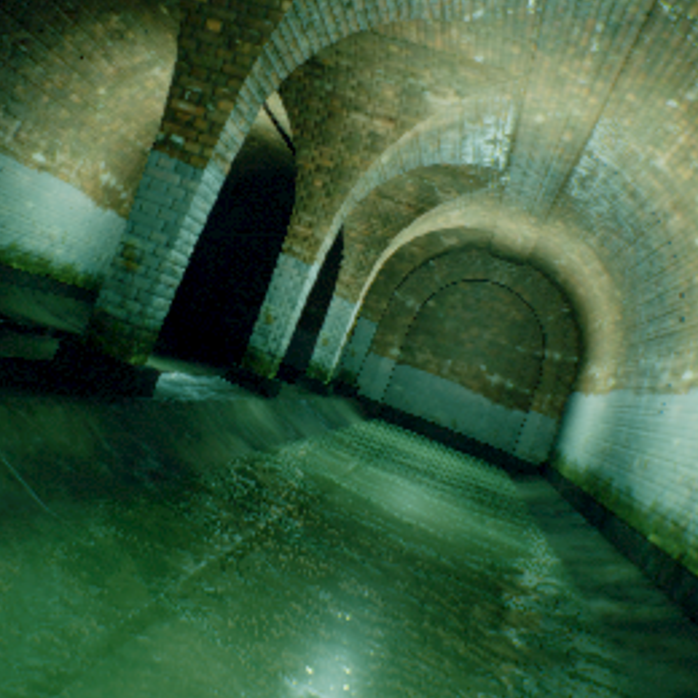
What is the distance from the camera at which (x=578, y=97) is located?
9.08m

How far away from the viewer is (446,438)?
68.9ft

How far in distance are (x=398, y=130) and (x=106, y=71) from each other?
519 cm

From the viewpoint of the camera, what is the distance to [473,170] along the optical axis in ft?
45.6

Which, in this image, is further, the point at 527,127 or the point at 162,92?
the point at 162,92

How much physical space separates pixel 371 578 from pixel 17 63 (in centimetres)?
885

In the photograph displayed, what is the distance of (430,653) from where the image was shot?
5.06 m

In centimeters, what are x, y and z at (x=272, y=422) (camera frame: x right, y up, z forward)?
(-94, -81, 1011)

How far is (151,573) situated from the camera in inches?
156

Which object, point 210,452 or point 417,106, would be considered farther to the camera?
point 417,106

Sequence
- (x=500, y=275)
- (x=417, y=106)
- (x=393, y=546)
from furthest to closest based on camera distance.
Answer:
(x=500, y=275), (x=417, y=106), (x=393, y=546)

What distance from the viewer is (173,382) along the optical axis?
855cm

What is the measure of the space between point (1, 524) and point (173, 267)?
3271 mm

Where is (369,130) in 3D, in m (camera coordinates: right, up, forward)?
(0.21, 2.80, 10.70)

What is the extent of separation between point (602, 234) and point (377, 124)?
15.8 ft

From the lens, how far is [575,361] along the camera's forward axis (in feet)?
66.8

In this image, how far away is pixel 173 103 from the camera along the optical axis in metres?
6.35

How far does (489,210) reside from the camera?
16.2 metres

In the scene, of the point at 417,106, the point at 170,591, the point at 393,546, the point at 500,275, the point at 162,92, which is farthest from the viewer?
the point at 500,275

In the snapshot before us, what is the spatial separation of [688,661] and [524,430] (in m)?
14.8

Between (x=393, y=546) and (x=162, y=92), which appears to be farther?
(x=162, y=92)

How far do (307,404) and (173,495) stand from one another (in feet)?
26.4

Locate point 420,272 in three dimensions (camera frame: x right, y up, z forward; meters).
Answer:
(1.60, 1.94, 20.85)
